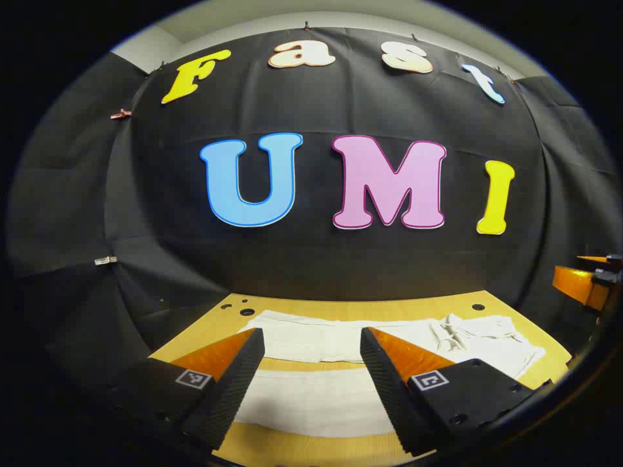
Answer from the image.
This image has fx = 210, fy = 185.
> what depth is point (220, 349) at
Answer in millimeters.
108 millimeters.
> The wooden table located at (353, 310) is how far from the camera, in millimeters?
662 millimeters.
